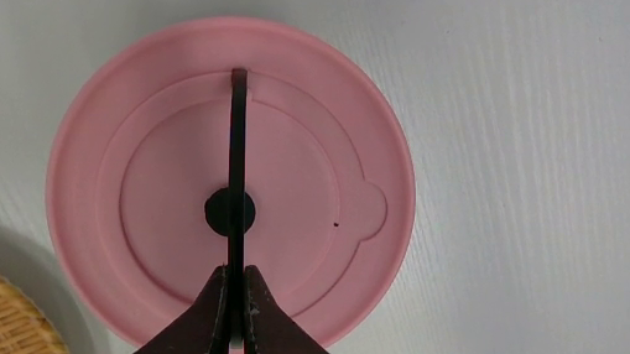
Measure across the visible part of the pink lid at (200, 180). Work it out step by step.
Physical size: about 11.9 cm
Endpoints: (47, 182), (412, 179)
Apparent size = sqrt((412 - 47)^2 + (182 - 179)^2) = 365 px
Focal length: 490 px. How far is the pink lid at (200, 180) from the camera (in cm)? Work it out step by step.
Distance from the camera = focal length * physical size / apparent size = 490 * 11.9 / 365 = 16.0 cm
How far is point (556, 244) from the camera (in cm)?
25.6
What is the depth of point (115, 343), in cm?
26.7
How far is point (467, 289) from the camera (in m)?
0.262
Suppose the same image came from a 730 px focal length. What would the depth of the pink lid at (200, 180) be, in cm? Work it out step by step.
Distance from the camera = focal length * physical size / apparent size = 730 * 11.9 / 365 = 23.8 cm
